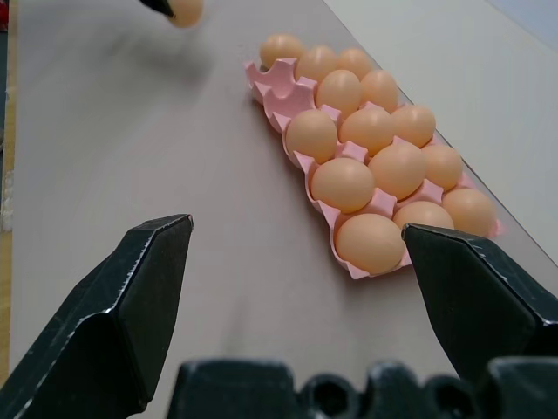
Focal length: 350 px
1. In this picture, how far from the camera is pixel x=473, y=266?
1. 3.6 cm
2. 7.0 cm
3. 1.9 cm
2
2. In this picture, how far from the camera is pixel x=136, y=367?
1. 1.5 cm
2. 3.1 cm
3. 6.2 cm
3
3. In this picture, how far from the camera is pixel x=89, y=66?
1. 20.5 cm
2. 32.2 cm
2
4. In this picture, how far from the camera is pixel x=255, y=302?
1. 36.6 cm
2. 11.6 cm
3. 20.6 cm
3
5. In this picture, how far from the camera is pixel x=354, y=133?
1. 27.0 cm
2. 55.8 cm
1
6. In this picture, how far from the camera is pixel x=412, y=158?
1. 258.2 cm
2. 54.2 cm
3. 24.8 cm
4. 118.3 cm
3
